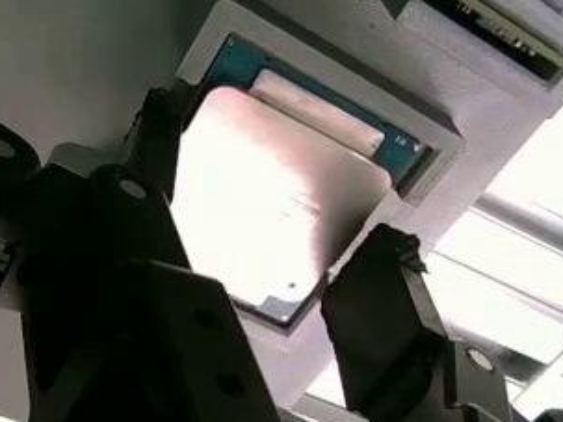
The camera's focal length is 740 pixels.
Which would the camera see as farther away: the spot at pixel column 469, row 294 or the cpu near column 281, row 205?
the spot at pixel column 469, row 294

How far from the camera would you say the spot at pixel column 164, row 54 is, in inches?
6.0 in

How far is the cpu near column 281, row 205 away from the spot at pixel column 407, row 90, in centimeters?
3.6 cm

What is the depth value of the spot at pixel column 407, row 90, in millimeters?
158 mm

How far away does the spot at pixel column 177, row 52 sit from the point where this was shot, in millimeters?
152 mm

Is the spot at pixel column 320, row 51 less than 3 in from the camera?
no

